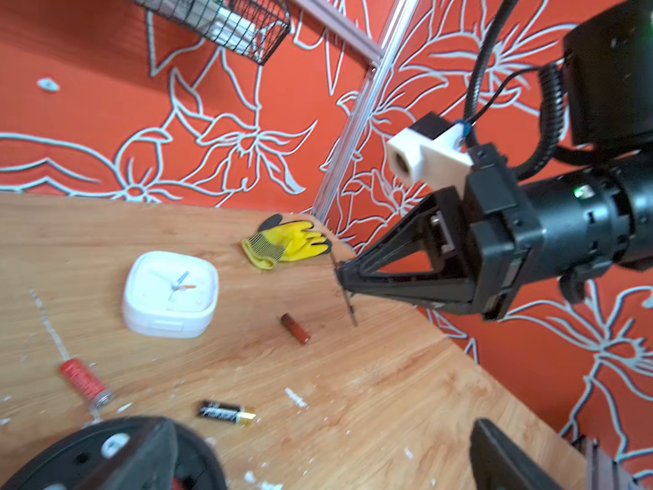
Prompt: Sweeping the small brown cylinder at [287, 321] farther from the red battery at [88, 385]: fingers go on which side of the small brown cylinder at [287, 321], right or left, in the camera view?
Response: Left

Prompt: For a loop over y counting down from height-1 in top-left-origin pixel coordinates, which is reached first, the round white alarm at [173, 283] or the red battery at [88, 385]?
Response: The red battery

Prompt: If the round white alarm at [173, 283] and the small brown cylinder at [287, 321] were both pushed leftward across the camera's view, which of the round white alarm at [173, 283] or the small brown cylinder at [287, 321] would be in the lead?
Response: The round white alarm

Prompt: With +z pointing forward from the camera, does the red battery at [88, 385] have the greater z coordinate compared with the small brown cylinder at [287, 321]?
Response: No

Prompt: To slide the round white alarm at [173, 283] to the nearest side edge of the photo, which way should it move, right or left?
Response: Left

